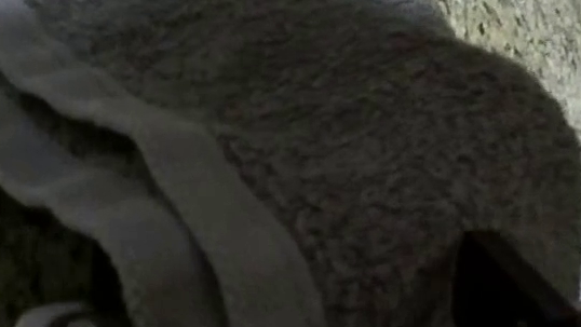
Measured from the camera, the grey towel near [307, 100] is 18 cm away.
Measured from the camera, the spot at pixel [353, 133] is 17 cm away.
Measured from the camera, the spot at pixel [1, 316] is 23 cm away.
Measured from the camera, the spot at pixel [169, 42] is 19 cm away.
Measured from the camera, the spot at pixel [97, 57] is 19 cm away.
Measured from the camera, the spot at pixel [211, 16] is 20 cm away.
